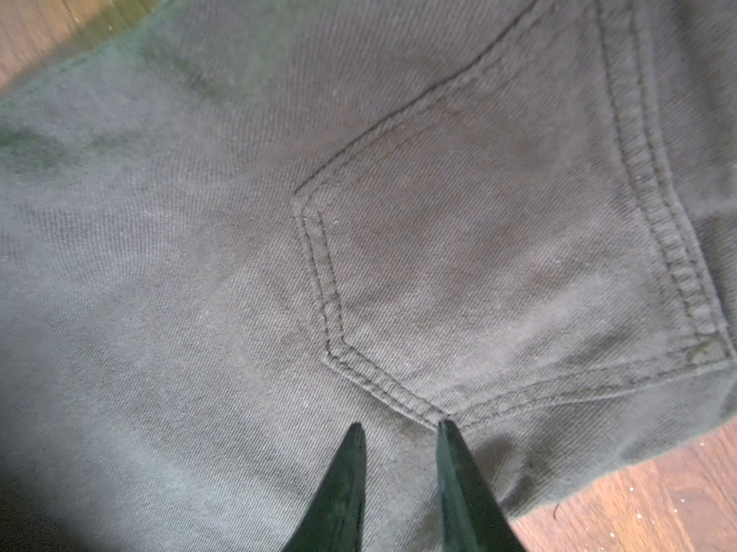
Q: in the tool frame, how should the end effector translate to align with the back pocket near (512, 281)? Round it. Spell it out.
Right four centimetres / up three centimetres

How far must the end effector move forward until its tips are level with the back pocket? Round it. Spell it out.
Four centimetres

